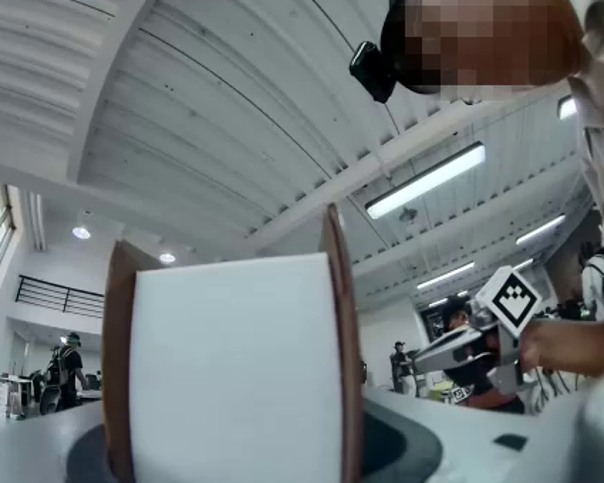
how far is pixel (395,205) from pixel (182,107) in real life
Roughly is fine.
Roughly 190 centimetres.
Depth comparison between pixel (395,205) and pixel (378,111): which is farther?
Pixel (395,205).
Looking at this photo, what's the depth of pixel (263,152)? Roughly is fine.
Roughly 172 centimetres.
